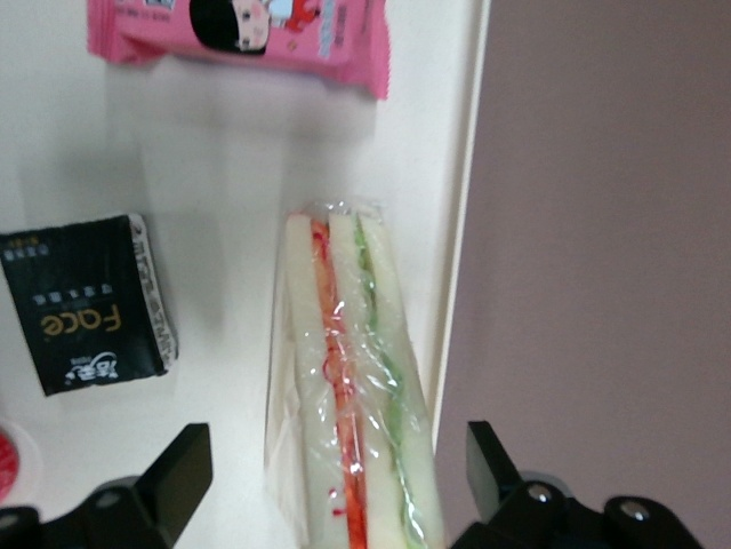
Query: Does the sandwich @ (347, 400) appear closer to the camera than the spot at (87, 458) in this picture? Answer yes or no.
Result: Yes
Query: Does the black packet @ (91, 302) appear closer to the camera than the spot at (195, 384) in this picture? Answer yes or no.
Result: Yes
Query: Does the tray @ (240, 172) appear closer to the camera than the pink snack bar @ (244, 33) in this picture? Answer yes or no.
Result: No
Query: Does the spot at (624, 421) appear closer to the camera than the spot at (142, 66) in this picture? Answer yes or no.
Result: No
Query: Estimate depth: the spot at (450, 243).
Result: Looks like 23 centimeters.
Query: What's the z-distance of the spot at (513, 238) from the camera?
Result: 23 centimeters or so.
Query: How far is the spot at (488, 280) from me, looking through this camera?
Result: Roughly 23 centimeters.
